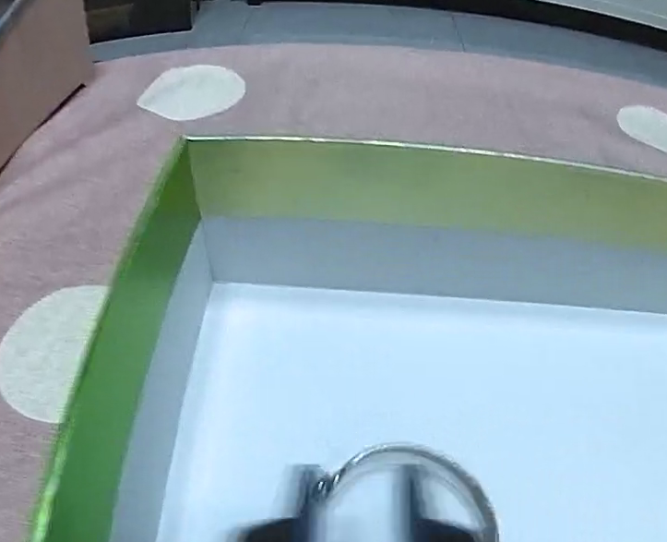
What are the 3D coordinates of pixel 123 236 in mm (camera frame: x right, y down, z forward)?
(-101, -18, 259)

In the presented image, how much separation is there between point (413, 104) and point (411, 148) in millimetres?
179

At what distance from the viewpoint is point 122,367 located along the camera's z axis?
0.14m

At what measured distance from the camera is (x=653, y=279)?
0.699 feet

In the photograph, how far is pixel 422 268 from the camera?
8.63 inches

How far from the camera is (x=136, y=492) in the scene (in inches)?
5.79

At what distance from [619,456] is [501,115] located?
233 mm

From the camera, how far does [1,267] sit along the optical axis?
0.807 ft

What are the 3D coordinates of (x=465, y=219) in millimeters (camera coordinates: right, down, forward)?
(47, -19, 200)

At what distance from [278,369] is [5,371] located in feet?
0.38

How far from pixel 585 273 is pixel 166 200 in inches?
6.33

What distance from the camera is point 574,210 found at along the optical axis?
19.3 cm

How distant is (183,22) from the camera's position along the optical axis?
4.907 ft

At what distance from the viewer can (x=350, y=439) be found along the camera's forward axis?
0.613ft

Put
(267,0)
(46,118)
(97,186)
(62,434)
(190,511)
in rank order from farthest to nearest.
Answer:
1. (267,0)
2. (46,118)
3. (97,186)
4. (190,511)
5. (62,434)

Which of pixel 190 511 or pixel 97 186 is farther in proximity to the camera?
pixel 97 186

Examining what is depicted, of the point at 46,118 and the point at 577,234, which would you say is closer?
the point at 577,234

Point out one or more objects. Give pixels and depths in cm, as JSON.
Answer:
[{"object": "green box", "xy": [134, 269], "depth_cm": 14.8}]
